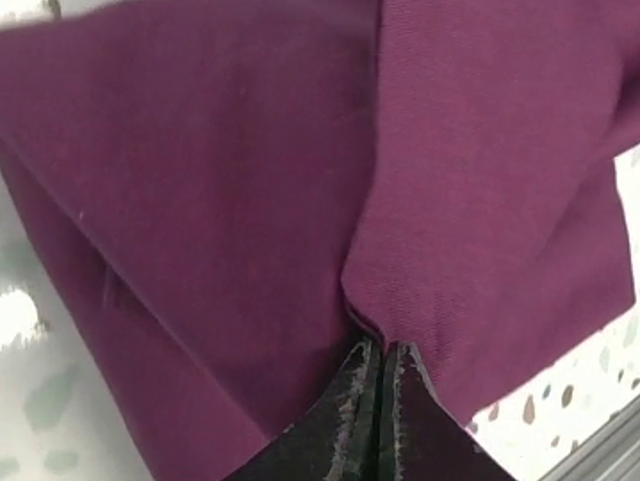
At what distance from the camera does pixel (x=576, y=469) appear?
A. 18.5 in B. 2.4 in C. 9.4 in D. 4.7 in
A
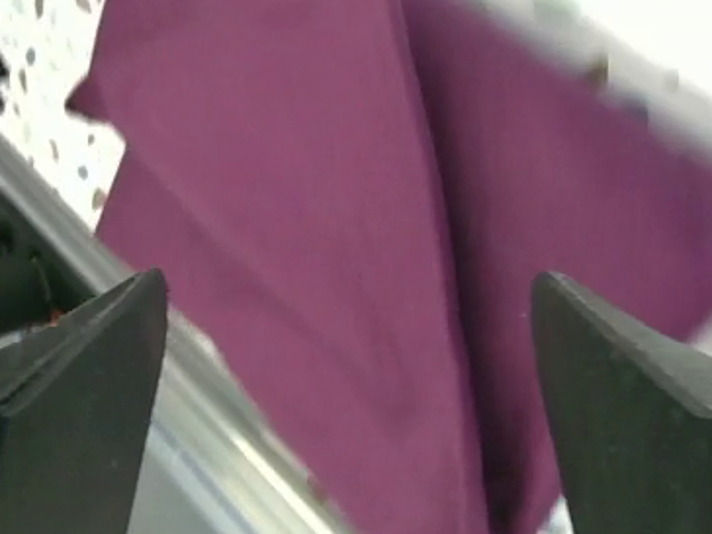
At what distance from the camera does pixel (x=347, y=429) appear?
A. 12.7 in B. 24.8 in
A
